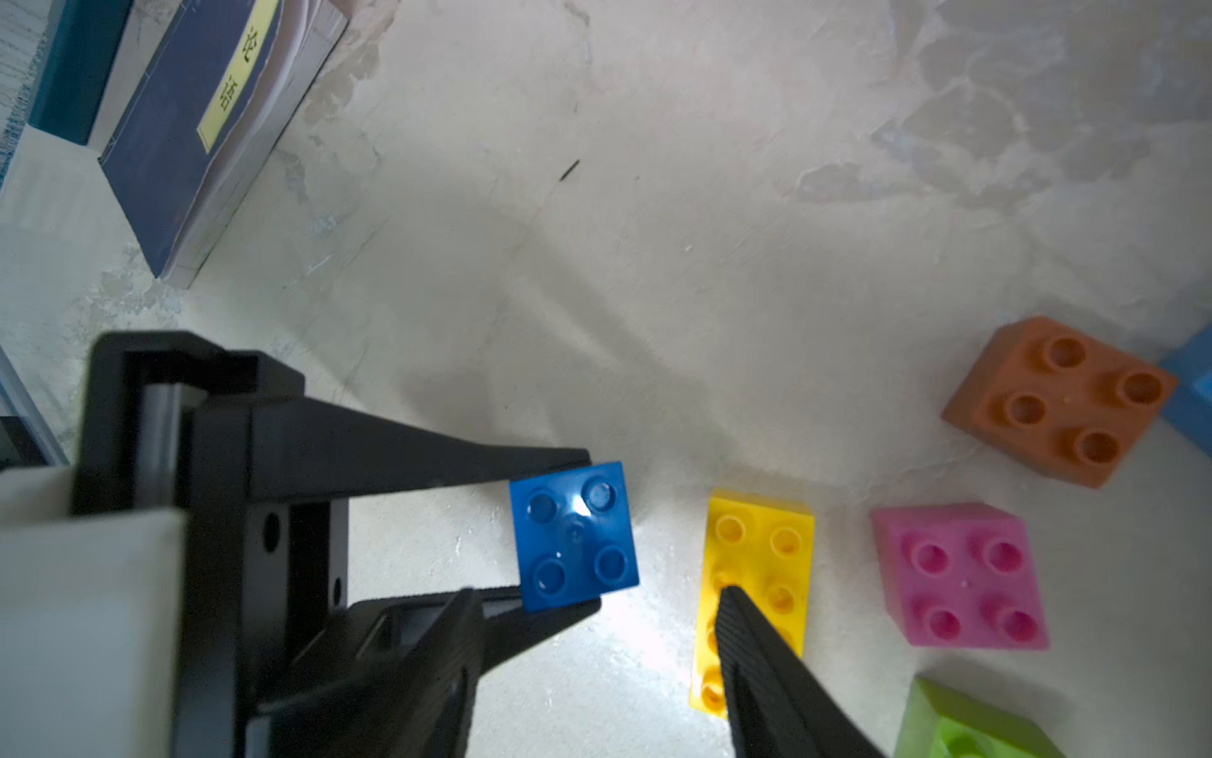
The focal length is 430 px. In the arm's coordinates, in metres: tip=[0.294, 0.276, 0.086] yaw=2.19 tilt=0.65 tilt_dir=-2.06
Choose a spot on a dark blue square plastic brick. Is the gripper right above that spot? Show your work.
Dark blue square plastic brick: at (570, 506)
Where the gripper would land: (628, 583)
Gap right in the image ≈ -0.015 m
Gap up in the image ≈ 0.019 m
Image right, in the arm's axes = (cos(yaw), sin(yaw)) = (cos(2.19), sin(2.19)) = (-0.580, 0.814)
Image up, in the arm's axes = (-sin(yaw), cos(yaw)) = (-0.814, -0.580)
Move = gap right × image right + gap up × image up = -0.015 × (-0.580, 0.814) + 0.019 × (-0.814, -0.580) = (-0.007, -0.023) m
Goal = tip + move = (0.294, 0.276) + (-0.007, -0.023) = (0.287, 0.253) m
Length of the move = √((-0.007)² + (-0.023)²) = 0.024 m
Lined up (within 0.02 m)? 0.024 ≥ 0.02, so no
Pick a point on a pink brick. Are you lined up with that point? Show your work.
Pink brick: at (957, 566)
Where the gripper would land: (628, 583)
Gap right in the image ≈ 0.087 m
Gap up in the image ≈ 0.005 m
Image right, in the arm's axes = (cos(yaw), sin(yaw)) = (cos(2.19), sin(2.19)) = (-0.580, 0.814)
Image up, in the arm's axes = (-sin(yaw), cos(yaw)) = (-0.814, -0.580)
Move = gap right × image right + gap up × image up = 0.087 × (-0.580, 0.814) + 0.005 × (-0.814, -0.580) = (-0.055, 0.068) m
Goal = tip + move = (0.294, 0.276) + (-0.055, 0.068) = (0.239, 0.344) m
Length of the move = √((-0.055)² + 0.068²) = 0.087 m
Lined up (within 0.02 m)? 0.087 ≥ 0.02, so no
